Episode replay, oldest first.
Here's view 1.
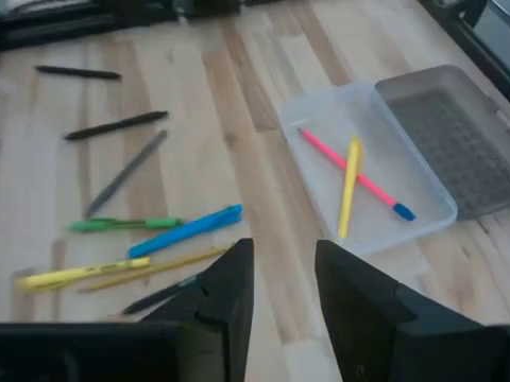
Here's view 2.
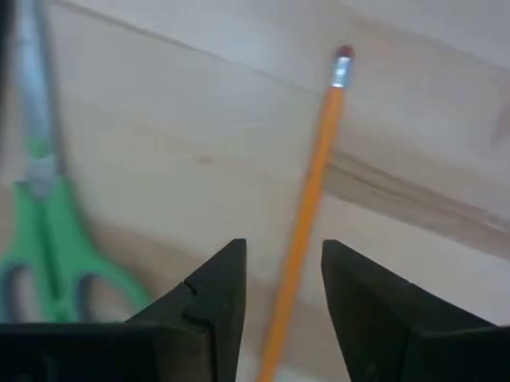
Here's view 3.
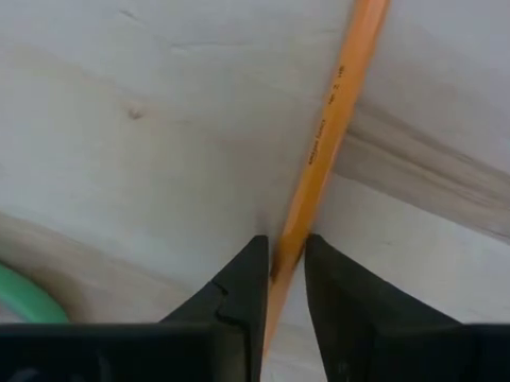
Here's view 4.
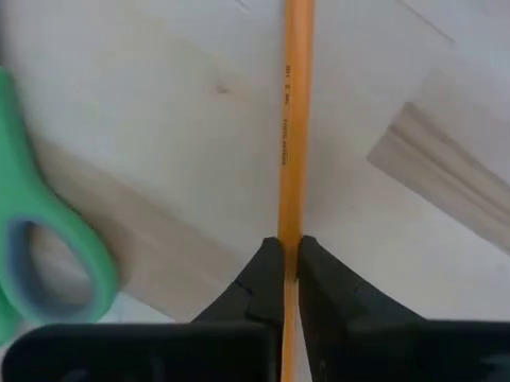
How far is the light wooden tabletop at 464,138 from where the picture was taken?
about 4.5in
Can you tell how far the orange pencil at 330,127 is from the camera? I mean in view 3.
about 3.6in
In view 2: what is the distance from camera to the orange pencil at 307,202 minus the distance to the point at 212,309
about 4.3in
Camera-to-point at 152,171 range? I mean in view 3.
about 3.8in
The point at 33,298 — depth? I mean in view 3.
about 4.0in
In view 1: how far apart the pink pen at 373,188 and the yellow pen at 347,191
about 1.2in
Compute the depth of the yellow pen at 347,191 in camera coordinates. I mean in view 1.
about 15.9in
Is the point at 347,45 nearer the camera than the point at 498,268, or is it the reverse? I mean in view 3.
the point at 347,45
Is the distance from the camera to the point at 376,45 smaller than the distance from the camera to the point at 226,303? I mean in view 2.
no
